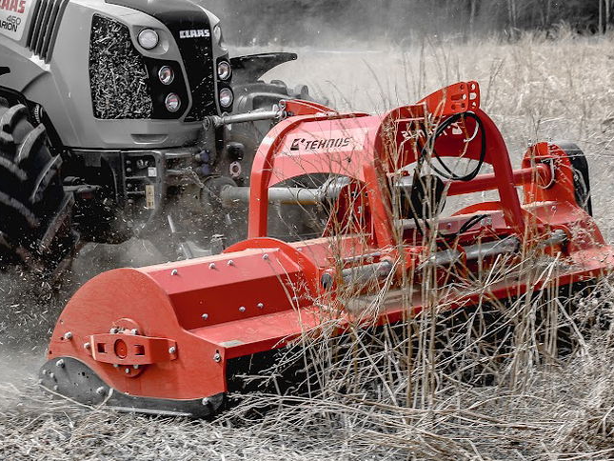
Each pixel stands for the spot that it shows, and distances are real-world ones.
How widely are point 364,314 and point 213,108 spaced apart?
5.67 feet

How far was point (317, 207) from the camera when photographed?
15.6 ft

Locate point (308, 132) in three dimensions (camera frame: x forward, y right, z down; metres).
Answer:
(4.65, 0.01, -0.37)

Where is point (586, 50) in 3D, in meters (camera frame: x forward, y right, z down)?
(14.95, 3.45, -2.21)

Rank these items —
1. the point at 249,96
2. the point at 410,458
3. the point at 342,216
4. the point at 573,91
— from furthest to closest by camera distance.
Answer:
the point at 573,91
the point at 249,96
the point at 342,216
the point at 410,458

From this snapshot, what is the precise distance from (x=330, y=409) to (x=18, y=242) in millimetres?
1549

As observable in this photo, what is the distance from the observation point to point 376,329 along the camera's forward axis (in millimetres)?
4327

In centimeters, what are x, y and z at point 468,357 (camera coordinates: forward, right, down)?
(448, 59, 46)

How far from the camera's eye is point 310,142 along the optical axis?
15.1ft

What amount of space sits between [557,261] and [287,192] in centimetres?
106

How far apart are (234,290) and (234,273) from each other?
0.07m

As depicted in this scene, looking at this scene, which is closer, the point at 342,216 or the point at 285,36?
the point at 342,216

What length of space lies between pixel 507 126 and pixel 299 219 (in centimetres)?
544

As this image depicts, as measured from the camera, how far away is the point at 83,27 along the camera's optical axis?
5.28 m

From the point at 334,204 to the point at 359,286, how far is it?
1.53 ft

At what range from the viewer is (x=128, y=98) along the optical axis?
208 inches

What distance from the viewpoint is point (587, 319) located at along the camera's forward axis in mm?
4671

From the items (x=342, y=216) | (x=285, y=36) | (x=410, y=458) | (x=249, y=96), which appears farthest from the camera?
(x=285, y=36)

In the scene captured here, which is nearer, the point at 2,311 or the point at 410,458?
the point at 410,458

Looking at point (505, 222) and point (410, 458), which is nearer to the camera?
point (410, 458)

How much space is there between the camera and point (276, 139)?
4695mm

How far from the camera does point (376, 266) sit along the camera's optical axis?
14.1ft

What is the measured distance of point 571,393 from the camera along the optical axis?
4096 mm
